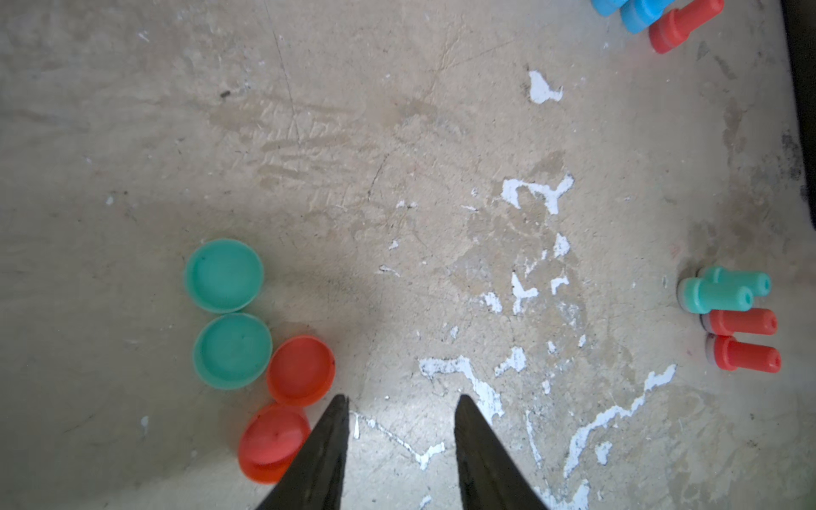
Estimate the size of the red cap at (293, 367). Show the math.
Physical span ≈ 2.7 cm
Endpoints: (270, 361), (333, 380)
Span in pixels = √((333 − 270)² + (380 − 361)²) = 66 px
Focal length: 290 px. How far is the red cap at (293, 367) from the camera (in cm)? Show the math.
Depth = focal length × physical span ÷ span in pixels = 290 × 2.7 ÷ 66 = 11.9 cm
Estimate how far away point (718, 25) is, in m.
0.289
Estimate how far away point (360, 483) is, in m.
0.129
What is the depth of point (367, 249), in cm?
13.8
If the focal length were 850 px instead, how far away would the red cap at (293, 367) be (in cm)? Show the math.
Depth = focal length × physical span ÷ span in pixels = 850 × 2.7 ÷ 66 = 34.8 cm
